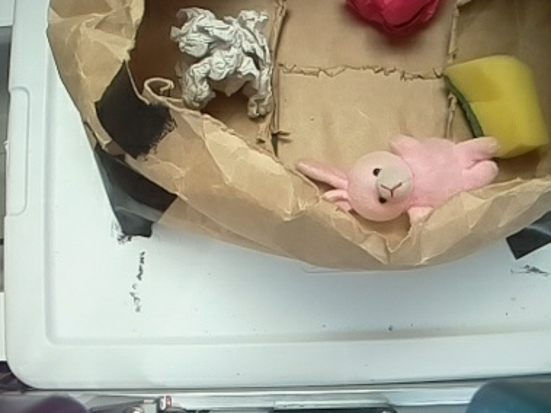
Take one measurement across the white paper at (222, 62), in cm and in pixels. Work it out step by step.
Real size ≈ 5.1 cm
Edges: (179, 62), (272, 62)
Apparent size = 272 - 179 = 93 px
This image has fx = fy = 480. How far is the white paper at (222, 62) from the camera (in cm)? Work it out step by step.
Depth = focal length · real size / apparent size = 480 · 5.1 / 93 = 26.3 cm
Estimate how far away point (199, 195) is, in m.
0.18
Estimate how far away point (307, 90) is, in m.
0.29
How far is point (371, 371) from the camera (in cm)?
27.6
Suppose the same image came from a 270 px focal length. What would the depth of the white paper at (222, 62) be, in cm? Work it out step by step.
Depth = focal length · real size / apparent size = 270 · 5.1 / 93 = 14.8 cm
